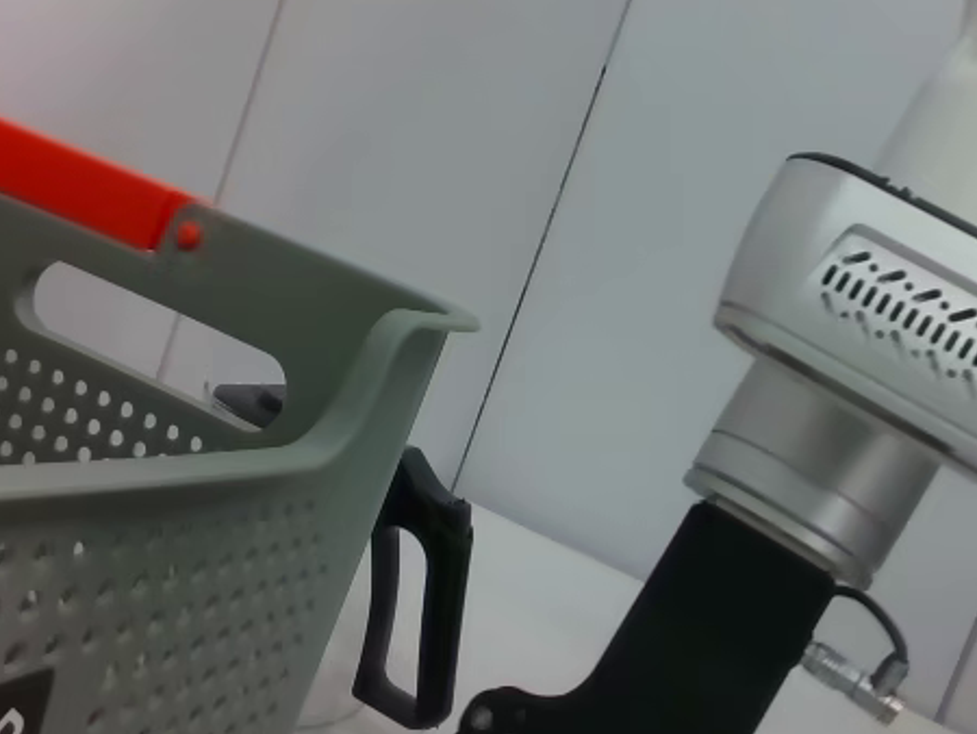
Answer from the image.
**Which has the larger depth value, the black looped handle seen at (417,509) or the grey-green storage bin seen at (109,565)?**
Of the black looped handle seen at (417,509) and the grey-green storage bin seen at (109,565), the more remote from the camera is the black looped handle.

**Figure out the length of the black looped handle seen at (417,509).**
At full length, the black looped handle seen at (417,509) measures close to 10.2 cm.

